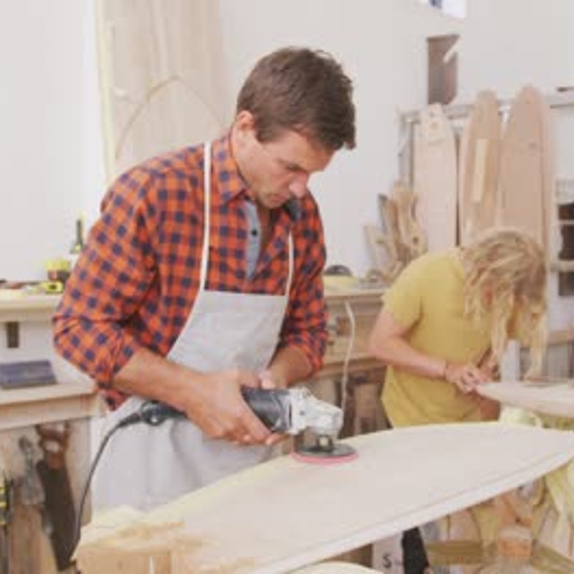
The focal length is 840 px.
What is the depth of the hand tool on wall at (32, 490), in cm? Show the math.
Endpoints: (35, 442), (46, 535)
Actual span ≈ 27.5 cm
Span in the image = √((46 - 35)² + (535 - 442)²) = 94 px
Distance = focal length × actual span / span in the image = 840 × 27.5 / 94 = 245.7 cm
